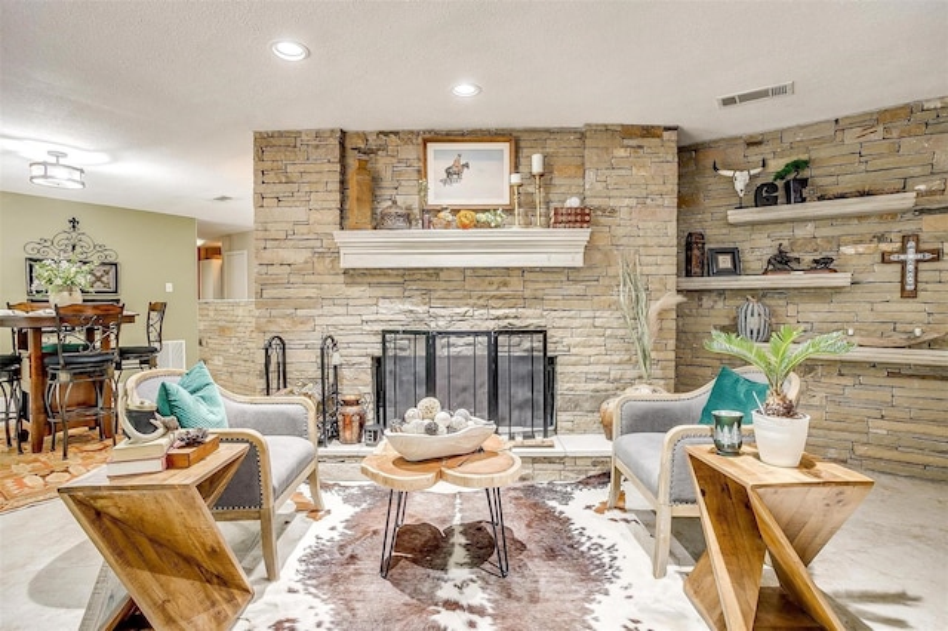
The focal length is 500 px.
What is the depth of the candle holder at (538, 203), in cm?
361.1
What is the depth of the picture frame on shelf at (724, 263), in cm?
385.0
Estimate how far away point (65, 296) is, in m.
3.967
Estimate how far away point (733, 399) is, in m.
2.310
